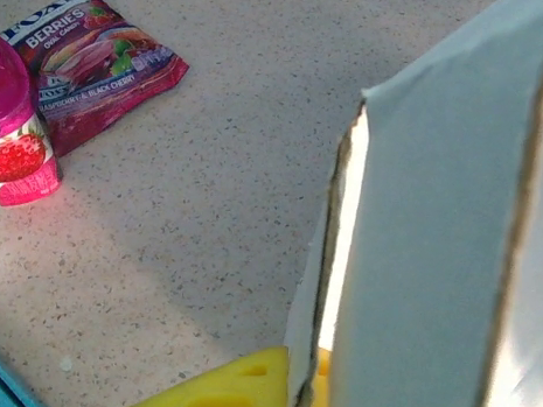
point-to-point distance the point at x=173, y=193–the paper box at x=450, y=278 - 31.8 centimetres
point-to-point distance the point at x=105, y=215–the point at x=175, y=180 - 5.8 centimetres
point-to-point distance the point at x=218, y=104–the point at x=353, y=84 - 12.2 centimetres
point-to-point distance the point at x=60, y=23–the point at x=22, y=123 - 15.6 centimetres
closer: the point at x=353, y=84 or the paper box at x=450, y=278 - The paper box at x=450, y=278
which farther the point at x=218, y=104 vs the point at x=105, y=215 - The point at x=218, y=104
